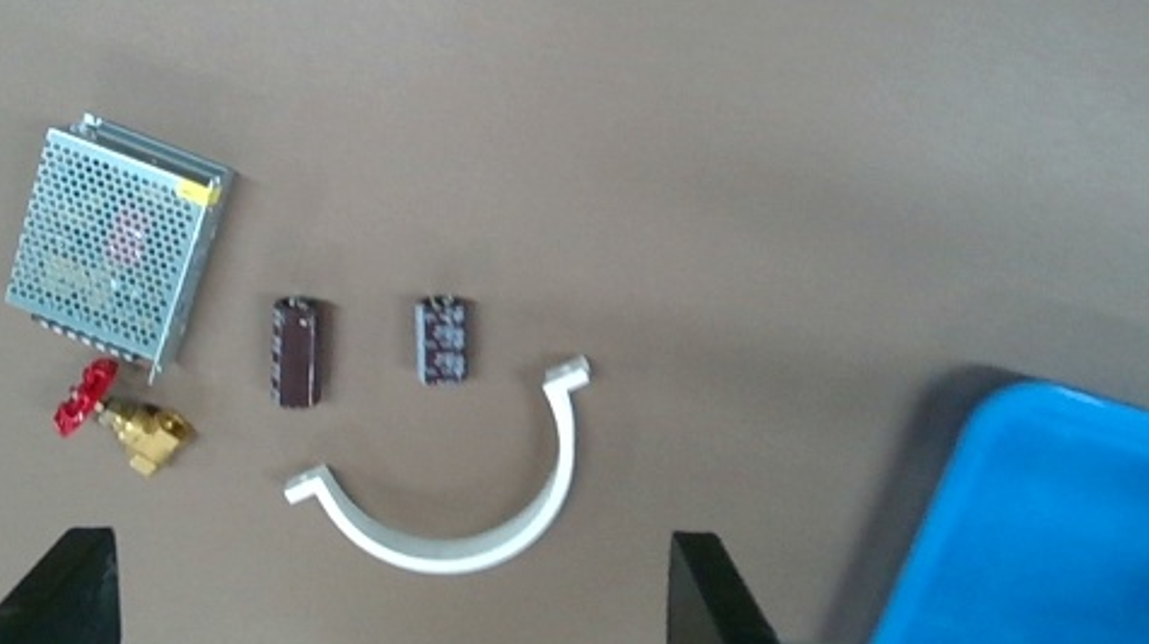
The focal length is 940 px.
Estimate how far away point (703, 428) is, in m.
0.56
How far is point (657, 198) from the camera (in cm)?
53.3
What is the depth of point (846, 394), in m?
0.54
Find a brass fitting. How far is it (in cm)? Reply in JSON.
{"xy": [150, 430], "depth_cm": 57.1}
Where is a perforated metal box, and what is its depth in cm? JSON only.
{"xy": [124, 206], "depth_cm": 52.8}
